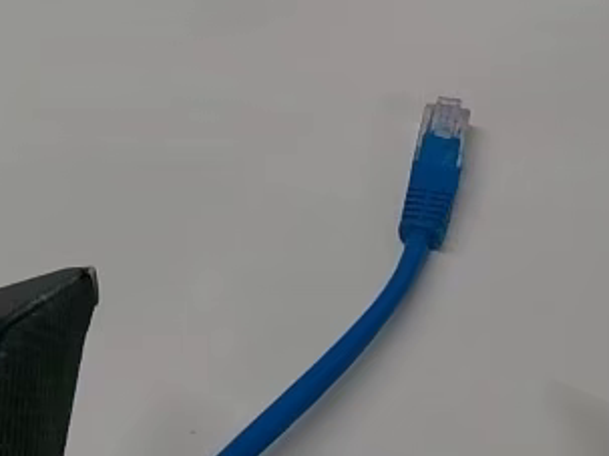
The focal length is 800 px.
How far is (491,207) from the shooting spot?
0.184 metres

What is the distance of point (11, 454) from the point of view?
0.236 ft

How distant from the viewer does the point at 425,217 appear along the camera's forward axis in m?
0.172

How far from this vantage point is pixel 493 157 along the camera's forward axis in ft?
0.635

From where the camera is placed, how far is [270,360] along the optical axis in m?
0.159

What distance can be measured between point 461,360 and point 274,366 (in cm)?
3.7

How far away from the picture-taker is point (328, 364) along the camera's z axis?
150 mm

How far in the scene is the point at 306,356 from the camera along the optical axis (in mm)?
160

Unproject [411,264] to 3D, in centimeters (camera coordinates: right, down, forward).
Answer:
(2.2, 0.8, 16.7)

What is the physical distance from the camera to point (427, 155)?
0.177m

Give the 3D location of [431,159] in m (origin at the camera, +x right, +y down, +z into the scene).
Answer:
(0.028, -0.015, 0.176)

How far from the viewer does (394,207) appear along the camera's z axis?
0.604ft

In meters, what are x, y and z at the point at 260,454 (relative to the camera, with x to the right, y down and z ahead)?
(-0.008, 0.042, 0.147)
